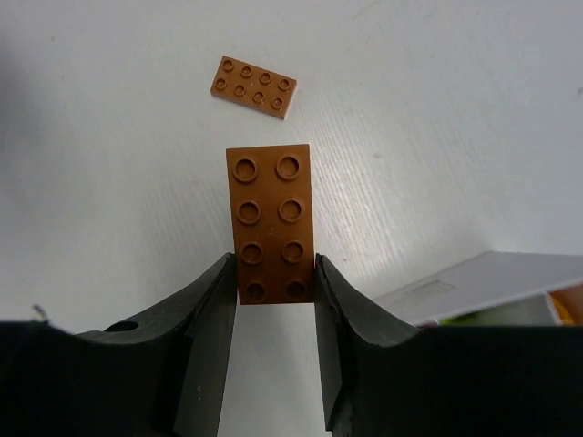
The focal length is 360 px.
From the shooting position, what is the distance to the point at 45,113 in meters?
0.297

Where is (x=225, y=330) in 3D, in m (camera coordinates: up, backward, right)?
(-0.035, -0.118, -0.022)

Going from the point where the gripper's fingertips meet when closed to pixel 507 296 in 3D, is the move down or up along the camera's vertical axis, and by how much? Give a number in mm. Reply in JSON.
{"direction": "down", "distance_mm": 21}

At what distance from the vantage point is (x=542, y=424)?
2.9 cm

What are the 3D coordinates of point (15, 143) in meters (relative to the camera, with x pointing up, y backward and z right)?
(0.068, -0.296, -0.232)

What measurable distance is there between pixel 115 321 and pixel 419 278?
0.252 meters

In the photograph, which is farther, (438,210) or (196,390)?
(438,210)

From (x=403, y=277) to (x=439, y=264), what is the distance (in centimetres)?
3.2

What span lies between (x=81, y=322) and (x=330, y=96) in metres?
0.277

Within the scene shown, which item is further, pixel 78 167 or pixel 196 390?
pixel 78 167

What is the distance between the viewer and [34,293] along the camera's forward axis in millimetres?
293

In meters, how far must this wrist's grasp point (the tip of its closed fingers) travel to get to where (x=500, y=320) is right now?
0.170

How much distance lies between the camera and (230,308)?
5.11 inches

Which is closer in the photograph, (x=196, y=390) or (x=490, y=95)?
(x=196, y=390)

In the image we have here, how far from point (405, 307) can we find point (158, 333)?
7.71 inches

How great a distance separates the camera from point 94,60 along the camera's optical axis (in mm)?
297

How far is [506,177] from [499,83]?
0.258 feet

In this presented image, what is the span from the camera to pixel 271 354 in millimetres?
290

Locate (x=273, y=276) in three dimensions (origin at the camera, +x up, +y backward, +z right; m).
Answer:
(-0.020, -0.140, -0.007)

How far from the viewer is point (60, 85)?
0.974 ft

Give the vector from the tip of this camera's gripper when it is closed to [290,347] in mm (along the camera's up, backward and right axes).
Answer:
(-84, -141, 5)

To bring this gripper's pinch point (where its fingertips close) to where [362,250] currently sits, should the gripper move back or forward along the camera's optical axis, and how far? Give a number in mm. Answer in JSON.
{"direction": "forward", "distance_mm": 142}

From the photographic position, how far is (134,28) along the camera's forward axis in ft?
0.976

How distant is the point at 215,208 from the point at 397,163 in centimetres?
15.4

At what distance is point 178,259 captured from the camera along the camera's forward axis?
292 millimetres
